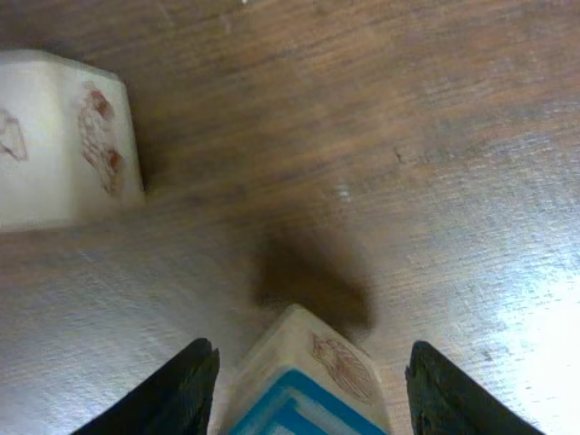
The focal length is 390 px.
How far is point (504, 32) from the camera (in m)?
0.097
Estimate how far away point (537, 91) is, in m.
0.100
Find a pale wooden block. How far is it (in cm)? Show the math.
Position in the image: (32, 161)
Edges: (23, 51), (36, 227)
Apparent size = √((36 - 23)² + (227 - 51)²) = 176 px
True size ≈ 3.3 cm
Distance from the camera = focal length × true size / apparent size = 390 × 3.3 / 176 = 7.3 cm
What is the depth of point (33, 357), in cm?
11.8
